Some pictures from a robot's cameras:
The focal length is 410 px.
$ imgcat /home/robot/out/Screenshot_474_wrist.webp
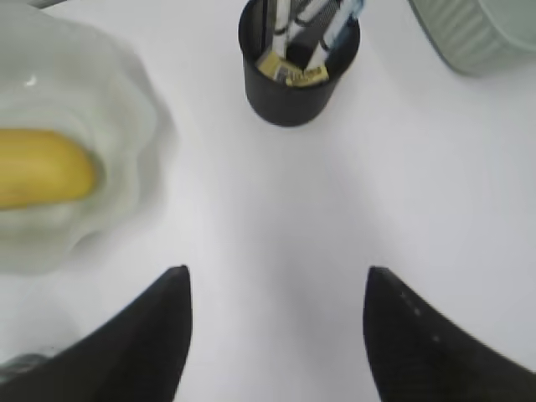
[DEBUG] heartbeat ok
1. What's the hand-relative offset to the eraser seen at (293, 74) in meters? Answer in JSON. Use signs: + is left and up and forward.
{"left_m": -0.013, "up_m": 0.045, "forward_m": 0.191}
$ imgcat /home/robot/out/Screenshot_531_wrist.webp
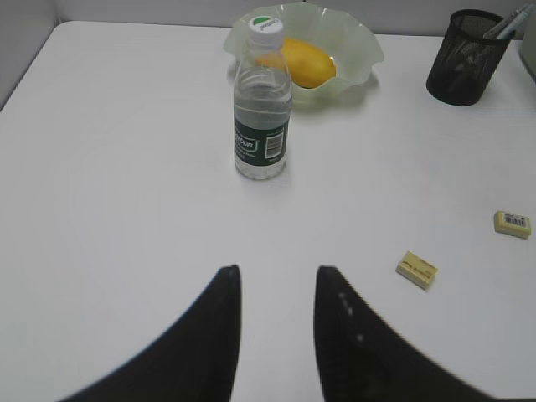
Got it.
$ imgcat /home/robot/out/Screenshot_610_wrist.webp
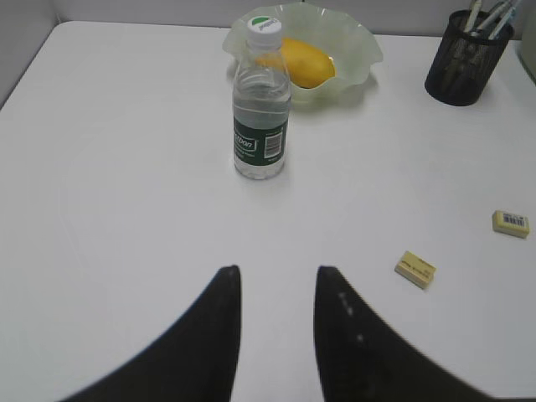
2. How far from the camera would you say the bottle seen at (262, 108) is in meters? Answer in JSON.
{"value_m": 0.395}
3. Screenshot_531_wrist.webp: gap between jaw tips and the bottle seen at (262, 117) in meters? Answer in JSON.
{"value_m": 0.298}
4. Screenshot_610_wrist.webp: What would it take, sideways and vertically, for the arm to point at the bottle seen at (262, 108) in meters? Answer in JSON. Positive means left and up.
{"left_m": 0.011, "up_m": 0.003}
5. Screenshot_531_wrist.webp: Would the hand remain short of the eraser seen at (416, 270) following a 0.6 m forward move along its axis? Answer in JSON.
{"value": false}
